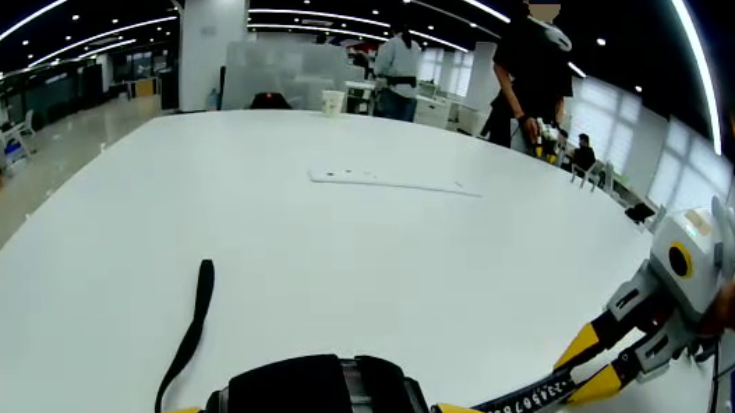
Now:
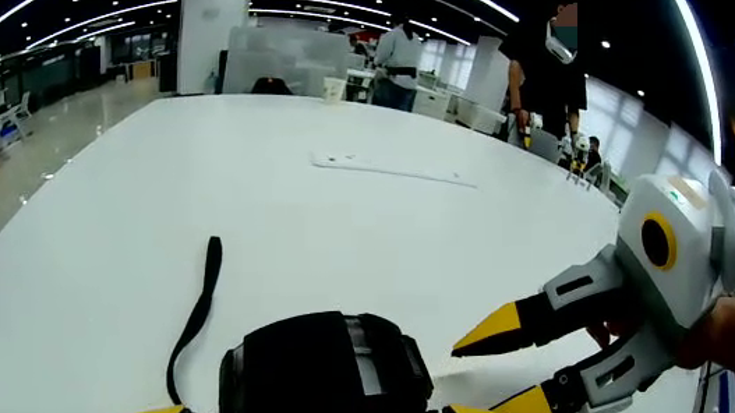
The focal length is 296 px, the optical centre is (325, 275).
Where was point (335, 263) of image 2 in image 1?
[333, 283]
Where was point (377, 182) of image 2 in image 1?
[377, 195]
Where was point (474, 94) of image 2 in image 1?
[474, 101]
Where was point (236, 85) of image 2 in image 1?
[235, 101]
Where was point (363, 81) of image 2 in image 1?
[363, 93]
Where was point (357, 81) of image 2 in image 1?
[358, 93]
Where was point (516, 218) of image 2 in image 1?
[522, 226]
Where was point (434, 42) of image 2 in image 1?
[432, 50]
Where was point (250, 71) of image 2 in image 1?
[249, 87]
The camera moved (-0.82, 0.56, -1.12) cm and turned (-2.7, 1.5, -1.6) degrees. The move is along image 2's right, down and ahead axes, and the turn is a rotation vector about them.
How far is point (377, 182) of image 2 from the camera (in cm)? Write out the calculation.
In image 1: (377, 195)
Lens distortion: small
With the camera's turn undone = (377, 195) rotated by (2.7, -1.5, 1.6) degrees = (372, 182)
Shift in x = 372 - 377 = -5 px, too small to triangulate
Depth by eye: about 39.7 cm
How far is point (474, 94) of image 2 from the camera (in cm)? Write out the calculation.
In image 1: (474, 101)
Lens distortion: too large to triangulate
Depth by eye: about 466.3 cm
